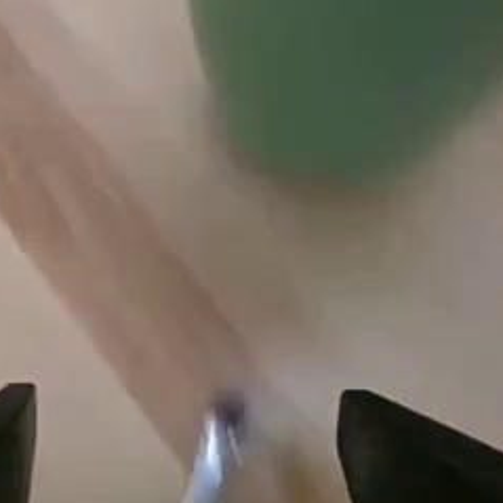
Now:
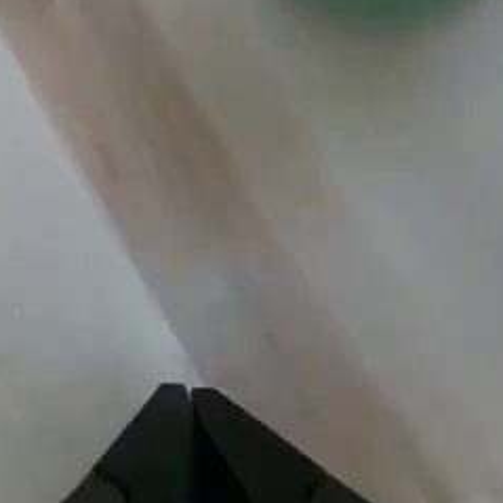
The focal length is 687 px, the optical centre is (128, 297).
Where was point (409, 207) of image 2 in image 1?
[413, 352]
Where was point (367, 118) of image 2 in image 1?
[358, 276]
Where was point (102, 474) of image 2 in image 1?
on the gripper
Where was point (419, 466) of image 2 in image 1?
out of view
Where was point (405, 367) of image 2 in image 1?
hidden
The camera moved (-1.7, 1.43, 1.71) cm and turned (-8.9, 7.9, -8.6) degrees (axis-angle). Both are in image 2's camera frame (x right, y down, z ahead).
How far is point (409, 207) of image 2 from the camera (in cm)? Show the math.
Match in image 1: (413, 352)
Lens distortion: small
With the camera's turn undone = (413, 352) rotated by (8.9, -7.9, 8.6) degrees = (304, 278)
Disparity in x = 304 − 409 = -105 px
Pixels from centre = 304 − 128 = 176 px
Depth = (focal length × move right − pixels from centre × move ahead) ÷ disparity = (687 × (-1.7) − 176 × 1.71) ÷ (-105) = (-1167.9 − 300.96) ÷ (-105) = -1468.86 ÷ (-105) = 14.0 cm
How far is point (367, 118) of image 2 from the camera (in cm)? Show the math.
Match in image 1: (358, 276)
Lens distortion: small
With the camera's turn undone = (358, 276) rotated by (8.9, -7.9, 8.6) degrees = (268, 198)
Disparity in x = 268 − 367 = -99 px
Pixels from centre = 268 − 128 = 140 px
Depth = (focal length × move right − pixels from centre × move ahead) ÷ disparity = (687 × (-1.7) − 140 × 1.71) ÷ (-99) = (-1167.9 − 239.4) ÷ (-99) = -1407.3 ÷ (-99) = 14.2 cm
